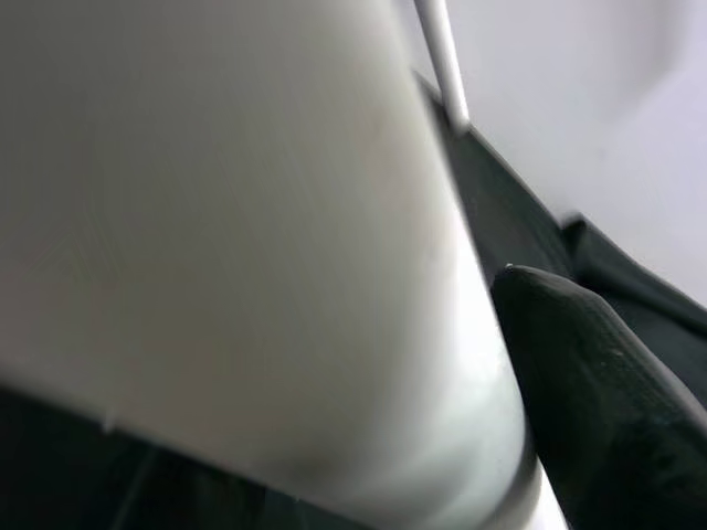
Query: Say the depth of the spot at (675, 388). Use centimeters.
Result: 5.6 centimeters
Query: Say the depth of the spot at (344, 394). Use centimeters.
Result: 5.9 centimeters
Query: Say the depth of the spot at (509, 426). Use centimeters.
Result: 6.4 centimeters
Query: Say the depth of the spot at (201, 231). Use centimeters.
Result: 4.1 centimeters
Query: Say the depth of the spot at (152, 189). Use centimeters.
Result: 4.0 centimeters
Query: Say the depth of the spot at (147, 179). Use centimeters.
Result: 4.0 centimeters
